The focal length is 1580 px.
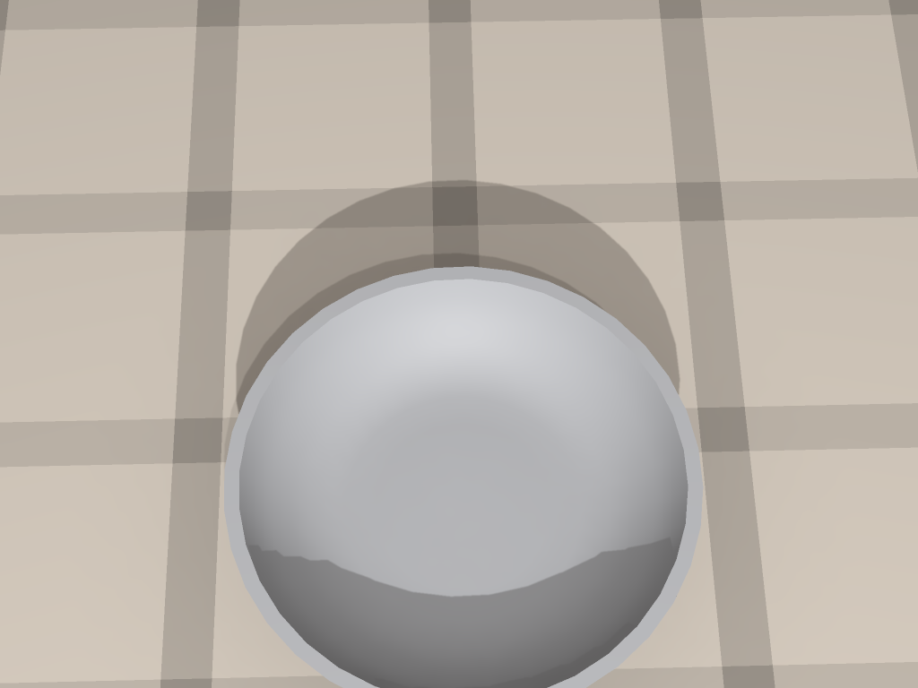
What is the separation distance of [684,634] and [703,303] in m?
0.076

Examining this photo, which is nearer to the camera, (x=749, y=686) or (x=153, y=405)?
(x=749, y=686)

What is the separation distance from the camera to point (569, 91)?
0.379m

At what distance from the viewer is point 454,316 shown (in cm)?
33.9

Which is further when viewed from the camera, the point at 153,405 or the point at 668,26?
the point at 668,26

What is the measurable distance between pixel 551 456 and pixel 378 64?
0.360 feet

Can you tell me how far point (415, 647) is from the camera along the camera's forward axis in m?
0.316

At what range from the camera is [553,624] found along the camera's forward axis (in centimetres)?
31.8

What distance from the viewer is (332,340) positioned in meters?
0.333

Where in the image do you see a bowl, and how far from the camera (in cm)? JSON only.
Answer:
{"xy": [463, 486], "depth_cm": 33.2}

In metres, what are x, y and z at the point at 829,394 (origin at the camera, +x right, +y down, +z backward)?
(0.081, 0.011, -0.346)

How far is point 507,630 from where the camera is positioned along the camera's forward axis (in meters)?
0.319

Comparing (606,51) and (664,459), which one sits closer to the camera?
(664,459)

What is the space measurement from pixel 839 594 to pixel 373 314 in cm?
11.3

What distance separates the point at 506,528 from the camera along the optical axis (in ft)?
1.078

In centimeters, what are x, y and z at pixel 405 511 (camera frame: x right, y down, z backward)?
(-1.1, 3.5, -33.0)

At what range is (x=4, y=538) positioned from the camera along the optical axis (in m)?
0.331

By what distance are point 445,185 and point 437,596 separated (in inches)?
3.90
